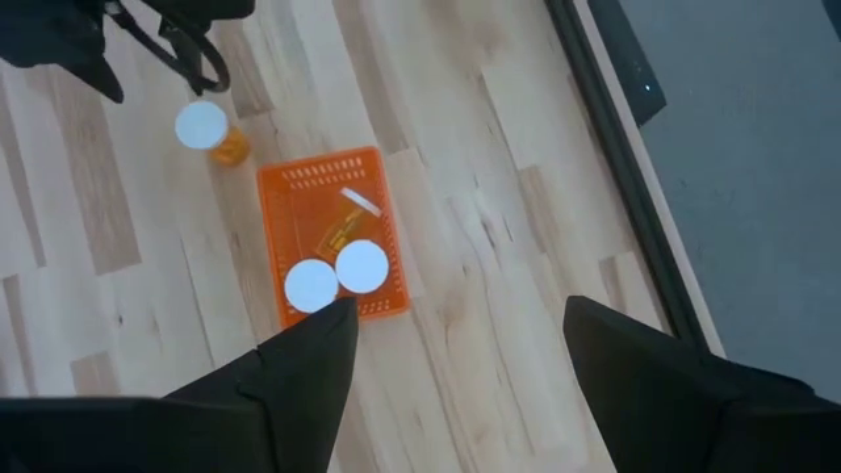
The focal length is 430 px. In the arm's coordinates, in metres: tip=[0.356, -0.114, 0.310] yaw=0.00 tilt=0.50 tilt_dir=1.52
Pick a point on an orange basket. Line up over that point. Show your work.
Orange basket: at (302, 184)
Spot straight below the gripper: (420, 301)
Gap right in the image ≈ -0.118 m
Gap up in the image ≈ 0.115 m
Image right, in the arm's axes = (cos(yaw), sin(yaw)) = (cos(0.00), sin(0.00)) = (1.000, 0.000)
Image up, in the arm's axes = (-sin(yaw), cos(yaw)) = (0.000, 1.000)
Move = gap right * image right + gap up * image up = -0.118 * (1.000, 0.000) + 0.115 * (0.000, 1.000) = (-0.118, 0.115) m
Target = tip + move = (0.356, -0.114) + (-0.118, 0.115) = (0.238, 0.001) m
Distance to move = sqrt((-0.118)^2 + 0.115^2) = 0.165 m
Lined up to begin with (within 0.02 m)? 0.165 >= 0.02, so no
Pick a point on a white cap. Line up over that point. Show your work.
White cap: at (200, 120)
Spot straight below the gripper: (420, 301)
Gap right in the image ≈ -0.200 m
Gap up in the image ≈ 0.159 m
Image right, in the arm's axes = (cos(yaw), sin(yaw)) = (cos(0.00), sin(0.00)) = (1.000, 0.000)
Image up, in the arm's axes = (-sin(yaw), cos(yaw)) = (0.000, 1.000)
Move = gap right * image right + gap up * image up = -0.200 * (1.000, 0.000) + 0.159 * (0.000, 1.000) = (-0.200, 0.159) m
Target = tip + move = (0.356, -0.114) + (-0.200, 0.159) = (0.156, 0.045) m
Distance to move = sqrt((-0.200)^2 + 0.159^2) = 0.256 m
Lined up to begin with (within 0.02 m)? 0.256 >= 0.02, so no
